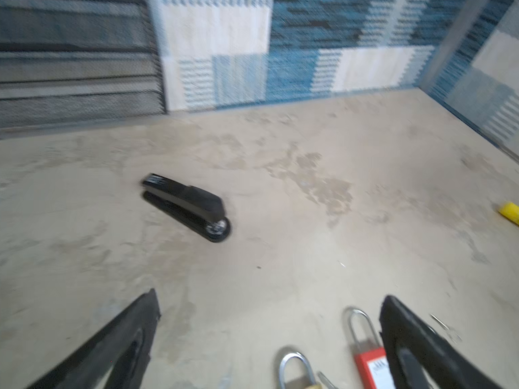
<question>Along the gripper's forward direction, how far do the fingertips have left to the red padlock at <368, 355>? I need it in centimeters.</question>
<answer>8.3 centimeters.</answer>
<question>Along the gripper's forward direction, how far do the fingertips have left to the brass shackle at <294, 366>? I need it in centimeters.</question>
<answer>8.0 centimeters.</answer>
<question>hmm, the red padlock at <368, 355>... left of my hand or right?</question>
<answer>Right.</answer>
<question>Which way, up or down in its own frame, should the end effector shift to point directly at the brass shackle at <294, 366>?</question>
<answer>Down.</answer>
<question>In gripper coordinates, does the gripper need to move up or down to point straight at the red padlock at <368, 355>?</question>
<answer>Down.</answer>
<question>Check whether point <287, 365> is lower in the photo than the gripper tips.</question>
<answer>Yes.</answer>
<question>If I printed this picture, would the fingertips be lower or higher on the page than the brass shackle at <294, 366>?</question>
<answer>Higher.</answer>
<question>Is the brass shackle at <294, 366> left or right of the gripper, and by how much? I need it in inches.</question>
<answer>Right by 1.2 inches.</answer>
